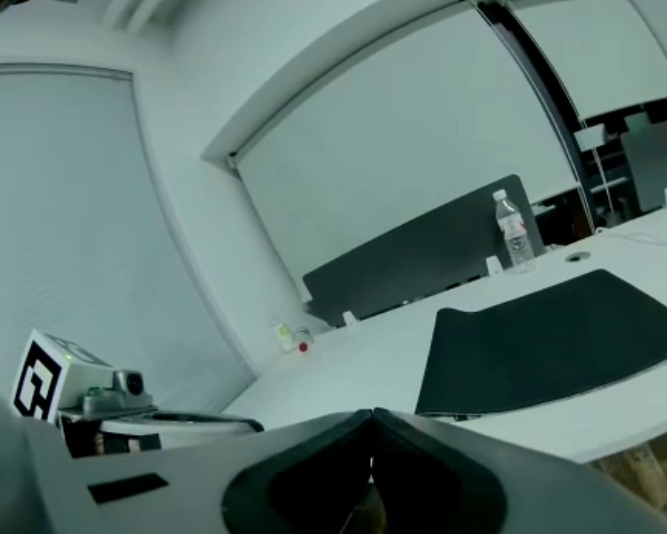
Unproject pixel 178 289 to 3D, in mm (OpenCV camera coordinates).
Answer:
(-560, 69, 786)

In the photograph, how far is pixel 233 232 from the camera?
106.0 centimetres

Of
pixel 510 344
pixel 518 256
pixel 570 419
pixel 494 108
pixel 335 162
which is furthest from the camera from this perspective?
pixel 335 162

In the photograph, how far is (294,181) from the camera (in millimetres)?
1028

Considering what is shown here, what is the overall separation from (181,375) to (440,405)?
77.9cm

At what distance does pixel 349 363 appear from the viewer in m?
0.56

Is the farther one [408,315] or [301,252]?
[301,252]

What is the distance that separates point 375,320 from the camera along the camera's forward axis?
767 mm

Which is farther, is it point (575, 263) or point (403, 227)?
point (403, 227)

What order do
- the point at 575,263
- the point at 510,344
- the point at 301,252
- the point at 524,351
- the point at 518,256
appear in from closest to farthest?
the point at 524,351 < the point at 510,344 < the point at 575,263 < the point at 518,256 < the point at 301,252

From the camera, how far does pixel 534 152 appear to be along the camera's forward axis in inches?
23.19

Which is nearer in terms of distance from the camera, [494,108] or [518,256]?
[518,256]

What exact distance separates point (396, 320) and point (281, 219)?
0.72 metres

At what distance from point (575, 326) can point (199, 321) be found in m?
1.03

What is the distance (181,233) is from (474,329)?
100.7 cm

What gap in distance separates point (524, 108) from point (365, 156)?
608 mm

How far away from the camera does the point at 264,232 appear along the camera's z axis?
4.028ft

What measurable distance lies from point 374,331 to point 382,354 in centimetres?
16.8

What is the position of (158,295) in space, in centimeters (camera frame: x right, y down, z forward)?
(-59.8, 8.3, 71.9)

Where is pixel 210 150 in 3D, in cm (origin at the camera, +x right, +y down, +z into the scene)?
(-59.8, -56.1, 104.7)

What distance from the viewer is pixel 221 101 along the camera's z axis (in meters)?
0.93

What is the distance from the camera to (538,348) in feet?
0.80

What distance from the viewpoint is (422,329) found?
1.715ft
